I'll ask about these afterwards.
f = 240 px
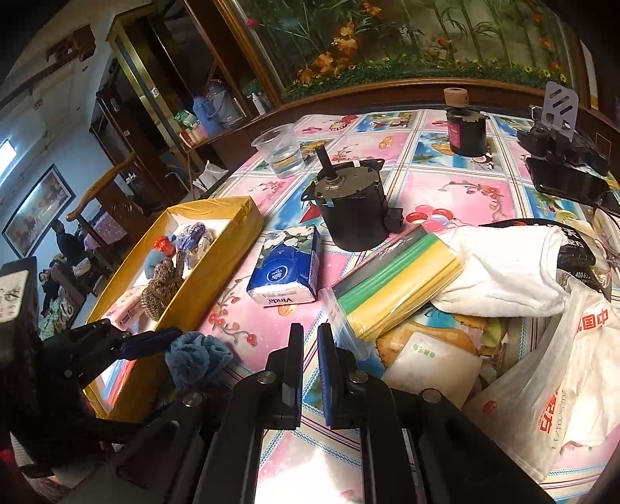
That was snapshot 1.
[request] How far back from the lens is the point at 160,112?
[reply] 155.6 centimetres.
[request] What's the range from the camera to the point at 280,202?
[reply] 32.3 centimetres.
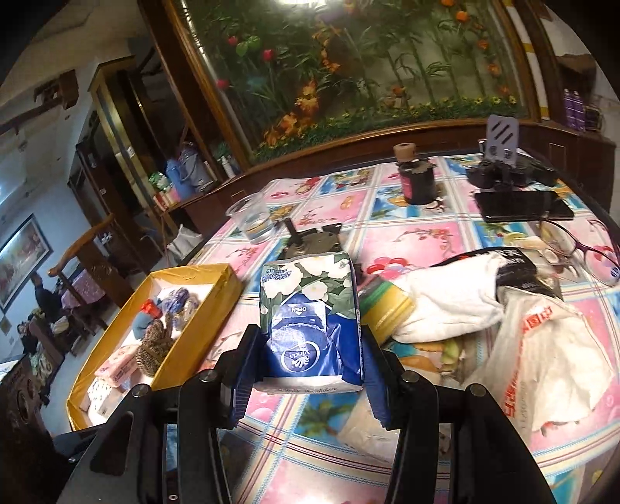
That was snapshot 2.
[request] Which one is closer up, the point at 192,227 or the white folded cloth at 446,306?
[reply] The white folded cloth at 446,306.
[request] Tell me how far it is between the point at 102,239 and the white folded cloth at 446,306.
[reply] 501.0 centimetres.
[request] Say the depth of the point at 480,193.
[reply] 27.5 centimetres.
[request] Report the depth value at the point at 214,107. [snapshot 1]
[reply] 132.5 centimetres.
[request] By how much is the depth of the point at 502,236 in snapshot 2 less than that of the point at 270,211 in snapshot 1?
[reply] 10.4 centimetres.
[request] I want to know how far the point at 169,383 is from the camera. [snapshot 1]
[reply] 18.7 centimetres.
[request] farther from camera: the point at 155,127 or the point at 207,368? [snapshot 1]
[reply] The point at 155,127.
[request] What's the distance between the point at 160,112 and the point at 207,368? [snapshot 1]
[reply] 244.4 centimetres.
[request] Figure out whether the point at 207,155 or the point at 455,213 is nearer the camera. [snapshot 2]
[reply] The point at 455,213.
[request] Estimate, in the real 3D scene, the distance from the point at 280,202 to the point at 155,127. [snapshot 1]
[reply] 412.1 centimetres.
